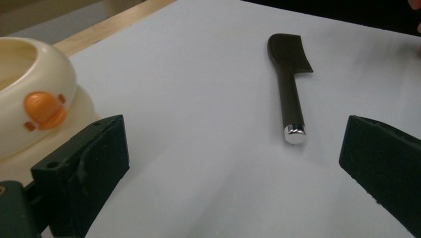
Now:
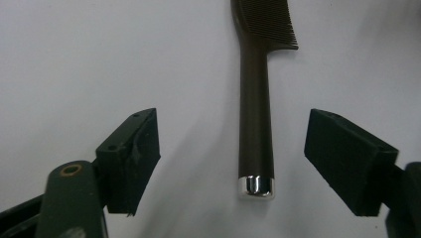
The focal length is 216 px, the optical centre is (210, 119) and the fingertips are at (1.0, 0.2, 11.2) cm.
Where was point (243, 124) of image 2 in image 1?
[283, 104]
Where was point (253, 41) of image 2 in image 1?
[284, 67]
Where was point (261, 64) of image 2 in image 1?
[291, 78]
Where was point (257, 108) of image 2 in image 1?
[291, 97]
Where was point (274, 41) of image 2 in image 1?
[297, 68]
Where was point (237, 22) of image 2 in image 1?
[273, 59]
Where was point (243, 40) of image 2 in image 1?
[278, 67]
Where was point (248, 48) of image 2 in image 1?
[281, 70]
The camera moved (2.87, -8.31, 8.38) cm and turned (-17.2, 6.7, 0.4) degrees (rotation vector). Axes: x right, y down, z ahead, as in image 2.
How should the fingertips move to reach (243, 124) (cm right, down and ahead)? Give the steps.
Same point in image 1: (283, 104)
Lens distortion: small
Without the rotation = (283, 104) rotated by (17.2, -6.7, -0.4) degrees = (259, 36)
Parallax in y = 36 − 124 = -88 px
Pixels from centre = 36 − 119 = -83 px
Depth = (focal length × move down − pixels from centre × move ahead) ÷ parallax = (216 × (-8.31) − (-83) × 8.38) ÷ (-88) = (-1794.96 − (-695.54)) ÷ (-88) = -1099.42 ÷ (-88) = 12.5 cm
Right of the camera = (x − centre x) × depth ÷ focal length = (243 − 210) × 12.5 ÷ 216 = 1.9 cm
Down from the camera = (y − centre y) × depth ÷ focal length = (124 − 119) × 12.5 ÷ 216 = 0.3 cm
Offset = (right, down, depth) − fingertips = (1.9, 0.3, 12.5) − (1.0, 0.2, 11.2) = (0.9, 0.1, 1.3) cm
Would closing now pinch that exact spot? maybe
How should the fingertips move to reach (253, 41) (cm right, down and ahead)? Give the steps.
Same point in image 1: (284, 67)
Lens distortion: small
Without the rotation = (284, 67) rotated by (17.2, -6.7, -0.4) degrees = (263, -7)
Parallax in y = -7 − 41 = -48 px
Pixels from centre = -7 − 119 = -126 px
Depth = (focal length × move down − pixels from centre × move ahead) ÷ parallax = (216 × (-8.31) − (-126) × 8.38) ÷ (-48) = (-1794.96 − (-1055.88)) ÷ (-48) = -739.08 ÷ (-48) = 15.4 cm
Right of the camera = (x − centre x) × depth ÷ focal length = (253 − 210) × 15.4 ÷ 216 = 3.1 cm
Down from the camera = (y − centre y) × depth ÷ focal length = (41 − 119) × 15.4 ÷ 216 = -5.6 cm
Offset = (right, down, depth) − fingertips = (3.1, -5.6, 15.4) − (1.0, 0.2, 11.2) = (2.1, -5.8, 4.2) cm
Would closing now pinch that exact spot? no
